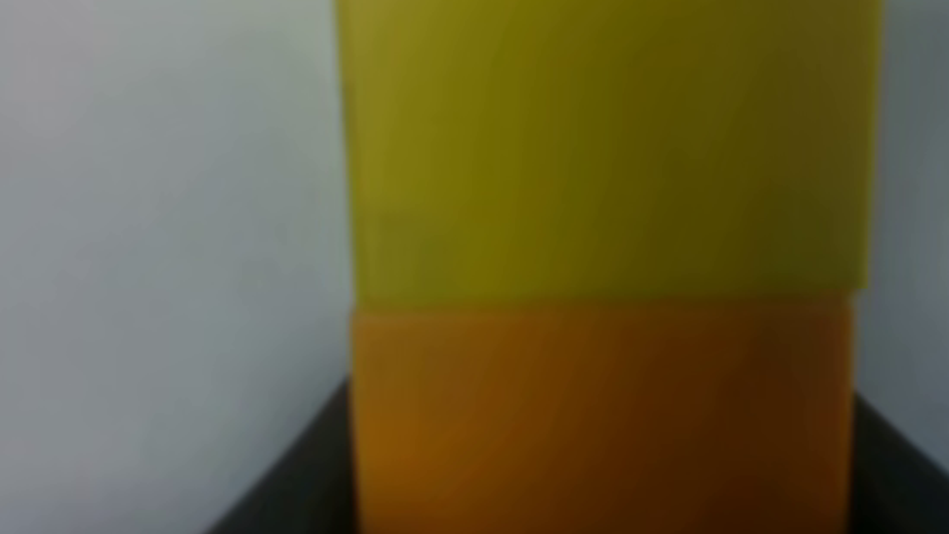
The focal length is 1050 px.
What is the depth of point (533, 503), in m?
0.09
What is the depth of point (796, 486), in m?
0.09
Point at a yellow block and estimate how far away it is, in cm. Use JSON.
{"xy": [605, 30], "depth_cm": 8.3}
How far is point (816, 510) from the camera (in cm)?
9.5
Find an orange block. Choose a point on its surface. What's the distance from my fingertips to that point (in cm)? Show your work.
Where the fingertips would meet: at (561, 413), depth ≈ 12.0 cm
Orange block: at (597, 429), depth ≈ 9.2 cm
Ahead = object depth − fingertip depth = 9.2 − 12.0 = -2.8 cm
Right of the fingertips ≈ 0.3 cm
Down from the fingertips ≈ -0.6 cm
Straight-line distance = √(ahead² + right² + down²) = √((-2.8)² + 0.3² + (-0.6)²) = 2.9 cm
